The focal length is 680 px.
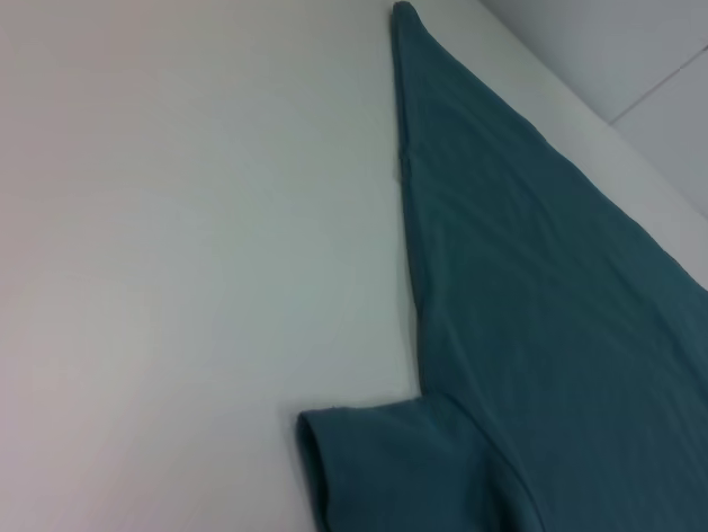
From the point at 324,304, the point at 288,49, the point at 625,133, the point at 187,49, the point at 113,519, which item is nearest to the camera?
the point at 113,519

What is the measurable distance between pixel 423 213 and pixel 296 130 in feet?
0.281

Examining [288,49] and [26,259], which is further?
[288,49]

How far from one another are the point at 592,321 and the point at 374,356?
252 millimetres

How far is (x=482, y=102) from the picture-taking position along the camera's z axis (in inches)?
23.38

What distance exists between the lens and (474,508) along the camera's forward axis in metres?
0.259

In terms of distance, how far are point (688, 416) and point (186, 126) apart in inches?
15.95

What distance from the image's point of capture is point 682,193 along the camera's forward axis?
108.1 cm

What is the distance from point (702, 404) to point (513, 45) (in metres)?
0.500

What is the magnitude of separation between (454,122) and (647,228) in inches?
14.32

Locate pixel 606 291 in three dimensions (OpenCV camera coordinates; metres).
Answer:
(0.194, 0.020, 0.534)

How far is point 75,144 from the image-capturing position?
23.0 cm

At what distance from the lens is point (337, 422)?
0.774 feet

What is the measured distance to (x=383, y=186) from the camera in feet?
1.233

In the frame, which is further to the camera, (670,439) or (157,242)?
(670,439)

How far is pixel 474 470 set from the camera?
270mm

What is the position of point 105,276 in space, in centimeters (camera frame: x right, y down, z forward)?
(-7.4, 0.3, 20.5)

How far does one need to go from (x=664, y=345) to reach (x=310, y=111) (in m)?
0.359

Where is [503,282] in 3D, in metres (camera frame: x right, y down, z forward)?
(0.089, 0.010, 0.410)

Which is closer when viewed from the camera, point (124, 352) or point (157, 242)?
point (124, 352)

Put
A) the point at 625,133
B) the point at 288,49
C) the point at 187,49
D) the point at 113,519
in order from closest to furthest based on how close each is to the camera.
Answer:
1. the point at 113,519
2. the point at 187,49
3. the point at 288,49
4. the point at 625,133

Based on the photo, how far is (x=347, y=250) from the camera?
30.9 cm

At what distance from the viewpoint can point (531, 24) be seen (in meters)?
0.894
